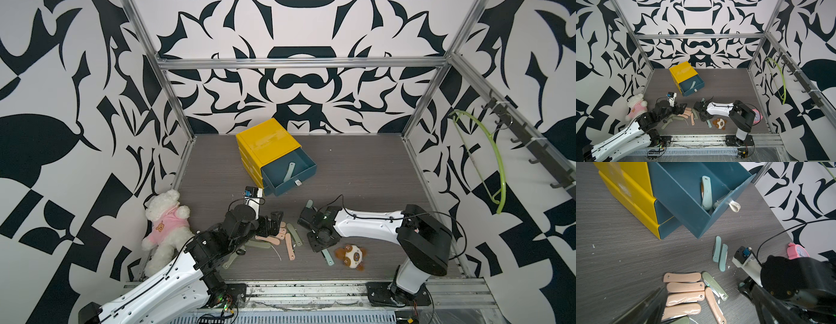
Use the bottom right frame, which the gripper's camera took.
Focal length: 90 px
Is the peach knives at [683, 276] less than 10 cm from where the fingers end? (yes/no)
No
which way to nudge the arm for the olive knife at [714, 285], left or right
From what I can see, right.
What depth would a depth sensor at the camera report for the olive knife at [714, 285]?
Somewhere near 27.0 cm.
